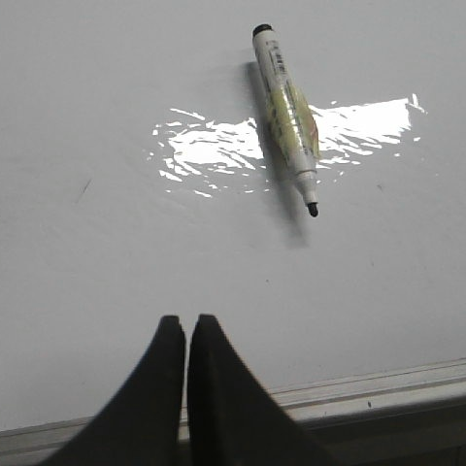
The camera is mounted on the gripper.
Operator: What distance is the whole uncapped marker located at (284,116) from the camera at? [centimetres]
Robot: 28.6 centimeters
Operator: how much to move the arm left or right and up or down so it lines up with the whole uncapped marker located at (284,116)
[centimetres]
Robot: Right: 6.1 centimeters and up: 2.6 centimeters
